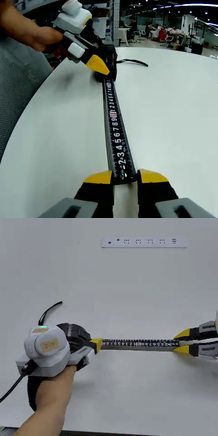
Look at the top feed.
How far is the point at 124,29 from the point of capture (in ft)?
11.591

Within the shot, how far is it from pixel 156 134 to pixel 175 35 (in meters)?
5.354

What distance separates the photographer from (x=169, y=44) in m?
4.013

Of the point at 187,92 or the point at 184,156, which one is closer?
the point at 184,156

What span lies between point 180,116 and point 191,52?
4879mm

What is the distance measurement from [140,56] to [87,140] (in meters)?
0.440

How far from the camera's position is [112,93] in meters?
0.232

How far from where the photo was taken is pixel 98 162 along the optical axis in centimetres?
13.9

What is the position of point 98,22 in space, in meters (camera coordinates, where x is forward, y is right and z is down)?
(1.070, -0.150, -0.919)

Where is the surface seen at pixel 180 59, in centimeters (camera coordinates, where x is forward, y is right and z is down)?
(47.3, 33.2, -24.4)

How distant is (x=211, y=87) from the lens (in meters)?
0.267

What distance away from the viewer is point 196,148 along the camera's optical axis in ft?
0.442

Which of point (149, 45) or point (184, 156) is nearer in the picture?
point (184, 156)

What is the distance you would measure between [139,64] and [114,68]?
153 mm

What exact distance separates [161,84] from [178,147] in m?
0.179

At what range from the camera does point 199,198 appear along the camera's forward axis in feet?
0.269

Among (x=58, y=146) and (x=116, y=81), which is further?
(x=116, y=81)

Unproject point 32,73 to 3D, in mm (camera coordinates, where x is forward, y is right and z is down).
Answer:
(318, -246, -109)

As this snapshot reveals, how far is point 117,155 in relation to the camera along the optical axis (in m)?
0.129

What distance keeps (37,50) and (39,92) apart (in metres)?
0.111

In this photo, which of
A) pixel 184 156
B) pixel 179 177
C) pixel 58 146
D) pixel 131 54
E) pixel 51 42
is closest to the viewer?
pixel 179 177

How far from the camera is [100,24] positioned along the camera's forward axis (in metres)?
1.102

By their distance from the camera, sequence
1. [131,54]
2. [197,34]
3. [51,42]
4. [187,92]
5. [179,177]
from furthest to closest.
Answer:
[197,34]
[131,54]
[187,92]
[51,42]
[179,177]
